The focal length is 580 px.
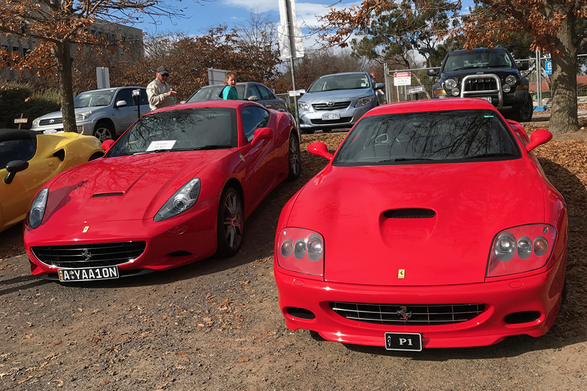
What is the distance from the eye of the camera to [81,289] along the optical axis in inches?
203

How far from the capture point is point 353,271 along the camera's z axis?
331 cm

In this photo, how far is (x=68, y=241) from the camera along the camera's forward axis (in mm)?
4949

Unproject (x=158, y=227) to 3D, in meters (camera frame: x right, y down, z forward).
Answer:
(-1.16, 0.27, 4.94)

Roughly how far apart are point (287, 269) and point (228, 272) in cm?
187

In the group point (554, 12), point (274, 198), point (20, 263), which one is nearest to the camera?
point (20, 263)

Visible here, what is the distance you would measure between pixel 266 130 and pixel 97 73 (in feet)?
43.8

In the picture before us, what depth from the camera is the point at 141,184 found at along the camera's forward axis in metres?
5.44

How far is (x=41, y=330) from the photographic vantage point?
171 inches

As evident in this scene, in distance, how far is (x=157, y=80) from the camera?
10.5 meters

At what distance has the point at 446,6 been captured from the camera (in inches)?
380

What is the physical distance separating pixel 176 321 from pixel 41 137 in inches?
183

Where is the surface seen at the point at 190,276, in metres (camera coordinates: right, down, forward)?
(-0.93, 0.74, 5.23)

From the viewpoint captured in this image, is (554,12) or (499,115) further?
(554,12)

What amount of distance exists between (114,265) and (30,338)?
95 centimetres

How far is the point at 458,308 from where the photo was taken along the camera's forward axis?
3158 mm

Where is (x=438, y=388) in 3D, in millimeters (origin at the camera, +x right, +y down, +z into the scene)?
(773, 1033, 3082)

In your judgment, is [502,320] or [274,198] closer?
[502,320]

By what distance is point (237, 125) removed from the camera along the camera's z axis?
655 cm

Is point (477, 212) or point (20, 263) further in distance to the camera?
point (20, 263)

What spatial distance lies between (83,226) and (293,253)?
2.37 metres

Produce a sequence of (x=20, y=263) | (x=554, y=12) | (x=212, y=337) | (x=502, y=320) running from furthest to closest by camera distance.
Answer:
1. (x=554, y=12)
2. (x=20, y=263)
3. (x=212, y=337)
4. (x=502, y=320)

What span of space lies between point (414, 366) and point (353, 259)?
2.30ft
